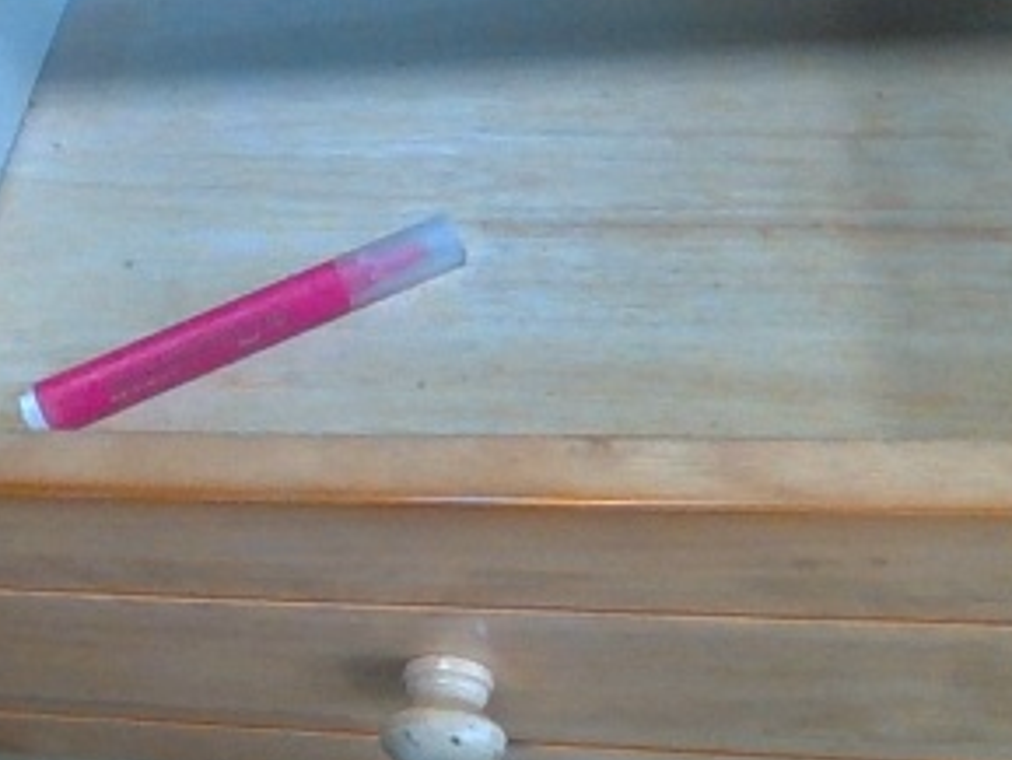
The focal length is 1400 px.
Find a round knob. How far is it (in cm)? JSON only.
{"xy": [442, 709], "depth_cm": 27.4}
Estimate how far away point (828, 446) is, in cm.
22.4
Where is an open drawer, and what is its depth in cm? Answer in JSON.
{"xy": [677, 474], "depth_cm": 22.6}
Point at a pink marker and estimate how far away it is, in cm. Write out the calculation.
Location: (246, 323)
Opposite edges: (21, 421), (460, 236)
Apparent size = sqrt((460 - 21)^2 + (421 - 236)^2) = 476 px
True size: about 13.2 cm
Depth = focal length * true size / apparent size = 1400 * 13.2 / 476 = 38.8 cm
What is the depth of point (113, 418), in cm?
38.5
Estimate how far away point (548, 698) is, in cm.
28.4
